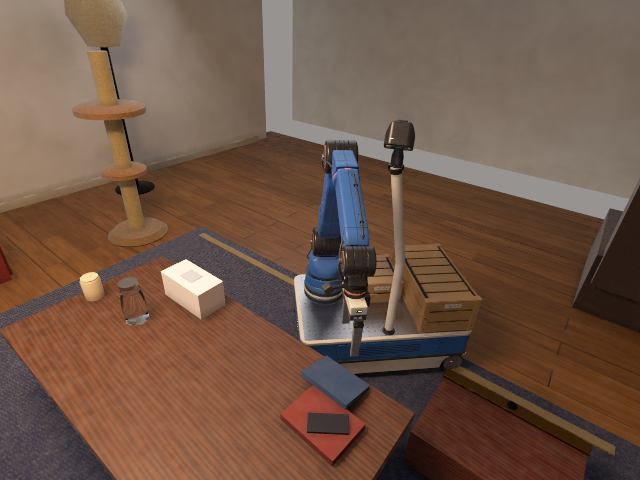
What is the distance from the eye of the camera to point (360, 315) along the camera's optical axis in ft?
3.451

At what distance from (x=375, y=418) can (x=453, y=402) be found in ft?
1.635

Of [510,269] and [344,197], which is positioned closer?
[344,197]

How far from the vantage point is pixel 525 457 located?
138.2 cm

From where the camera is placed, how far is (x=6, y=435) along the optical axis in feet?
5.182

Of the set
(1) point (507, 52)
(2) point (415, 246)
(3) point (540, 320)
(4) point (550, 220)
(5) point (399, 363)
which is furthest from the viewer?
(1) point (507, 52)

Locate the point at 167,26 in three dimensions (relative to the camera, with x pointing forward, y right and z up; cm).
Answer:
(386.0, -154.0, 215.6)

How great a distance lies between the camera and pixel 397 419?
1244 mm

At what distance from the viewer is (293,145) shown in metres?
5.219

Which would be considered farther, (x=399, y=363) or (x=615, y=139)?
(x=615, y=139)

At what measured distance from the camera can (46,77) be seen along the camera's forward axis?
321.3 centimetres

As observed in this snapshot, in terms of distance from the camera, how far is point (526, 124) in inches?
174.08

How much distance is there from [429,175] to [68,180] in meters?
3.737

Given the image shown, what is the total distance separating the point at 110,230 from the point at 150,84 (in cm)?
175.1

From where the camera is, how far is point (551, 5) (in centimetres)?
388.2

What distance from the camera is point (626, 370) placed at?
6.602 feet

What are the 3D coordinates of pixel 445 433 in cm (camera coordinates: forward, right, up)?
(145.0, 47.6, -73.4)

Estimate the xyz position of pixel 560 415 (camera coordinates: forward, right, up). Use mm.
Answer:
(1762, 1109, -809)

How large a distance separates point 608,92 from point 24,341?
5.072m

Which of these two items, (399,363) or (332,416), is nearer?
(332,416)

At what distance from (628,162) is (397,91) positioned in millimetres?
2768

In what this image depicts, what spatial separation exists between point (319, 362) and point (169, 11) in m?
3.956

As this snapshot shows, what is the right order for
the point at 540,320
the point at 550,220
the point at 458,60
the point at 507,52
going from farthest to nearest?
the point at 458,60
the point at 507,52
the point at 550,220
the point at 540,320
